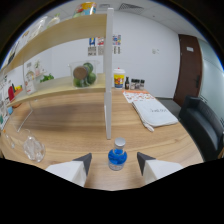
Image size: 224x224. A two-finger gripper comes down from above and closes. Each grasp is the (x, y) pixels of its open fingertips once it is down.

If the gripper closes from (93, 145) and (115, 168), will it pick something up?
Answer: No

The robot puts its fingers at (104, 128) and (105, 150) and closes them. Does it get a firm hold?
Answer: No

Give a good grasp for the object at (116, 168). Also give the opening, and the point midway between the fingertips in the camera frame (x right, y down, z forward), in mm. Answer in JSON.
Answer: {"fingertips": [[107, 141], [129, 162]], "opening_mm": 62, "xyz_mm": [10, 72, 151]}

